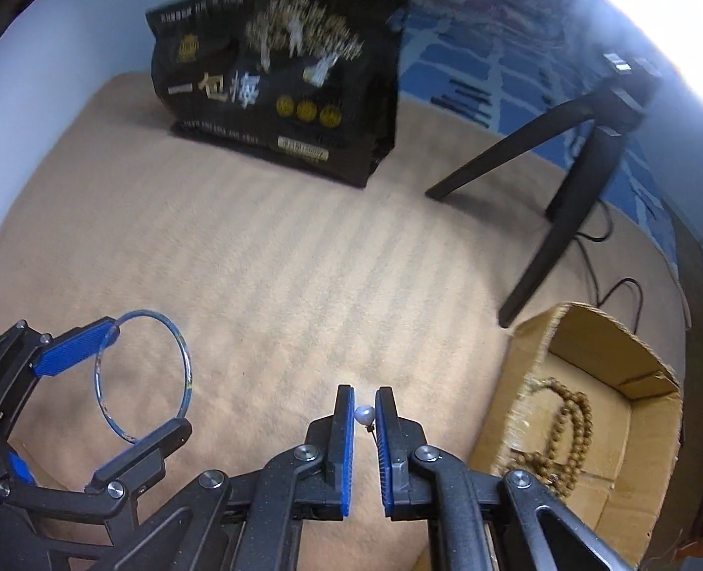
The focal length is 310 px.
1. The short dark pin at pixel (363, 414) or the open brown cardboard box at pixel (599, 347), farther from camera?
open brown cardboard box
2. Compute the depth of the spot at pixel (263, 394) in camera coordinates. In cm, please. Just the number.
17.3
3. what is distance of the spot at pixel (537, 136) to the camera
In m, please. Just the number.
0.148
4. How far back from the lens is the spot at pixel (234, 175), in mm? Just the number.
241
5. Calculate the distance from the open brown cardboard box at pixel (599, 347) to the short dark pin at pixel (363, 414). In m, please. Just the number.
0.176
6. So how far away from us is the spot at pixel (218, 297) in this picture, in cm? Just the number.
19.6
